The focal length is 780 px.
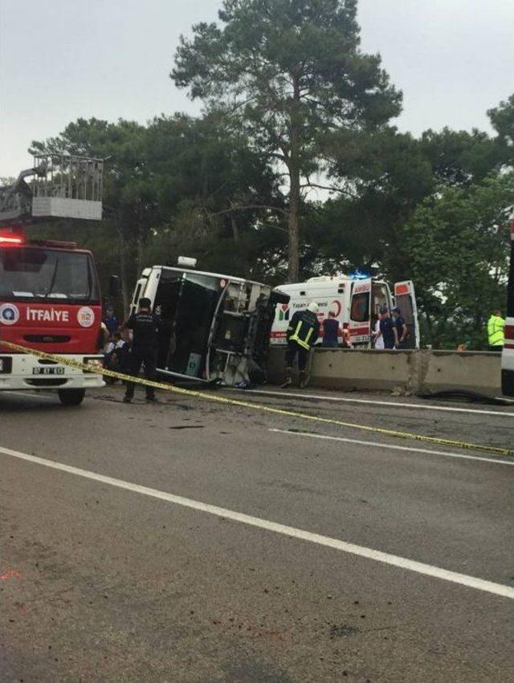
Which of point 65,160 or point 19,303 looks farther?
point 65,160

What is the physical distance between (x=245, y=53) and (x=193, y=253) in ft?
28.0

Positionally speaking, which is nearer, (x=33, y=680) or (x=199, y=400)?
(x=33, y=680)

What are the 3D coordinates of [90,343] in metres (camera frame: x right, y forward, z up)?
(-2.38, 11.19, -0.03)

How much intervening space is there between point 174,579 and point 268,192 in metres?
31.3

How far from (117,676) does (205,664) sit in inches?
14.0

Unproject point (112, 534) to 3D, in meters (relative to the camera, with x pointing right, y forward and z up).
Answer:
(-0.92, 4.95, -1.22)

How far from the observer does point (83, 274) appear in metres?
11.2

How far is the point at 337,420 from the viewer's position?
34.6ft

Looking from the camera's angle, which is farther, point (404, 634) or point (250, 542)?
point (250, 542)

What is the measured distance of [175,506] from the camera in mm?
5676

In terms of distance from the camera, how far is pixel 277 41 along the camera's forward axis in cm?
3098

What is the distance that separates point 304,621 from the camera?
3.61 meters

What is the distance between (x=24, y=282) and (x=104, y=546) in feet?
22.1

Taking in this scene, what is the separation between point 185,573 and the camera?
4.25 meters

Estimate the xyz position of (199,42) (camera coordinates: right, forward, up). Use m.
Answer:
(-2.50, 34.03, 13.02)

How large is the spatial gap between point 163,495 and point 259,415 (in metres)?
5.04

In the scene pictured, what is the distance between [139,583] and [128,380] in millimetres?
7873

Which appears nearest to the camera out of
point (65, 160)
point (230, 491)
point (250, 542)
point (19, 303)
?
point (250, 542)

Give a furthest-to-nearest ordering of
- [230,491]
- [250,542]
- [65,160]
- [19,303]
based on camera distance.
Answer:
[65,160]
[19,303]
[230,491]
[250,542]

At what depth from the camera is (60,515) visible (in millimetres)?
5402

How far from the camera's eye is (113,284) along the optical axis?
1193 cm

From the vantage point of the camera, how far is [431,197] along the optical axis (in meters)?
32.0
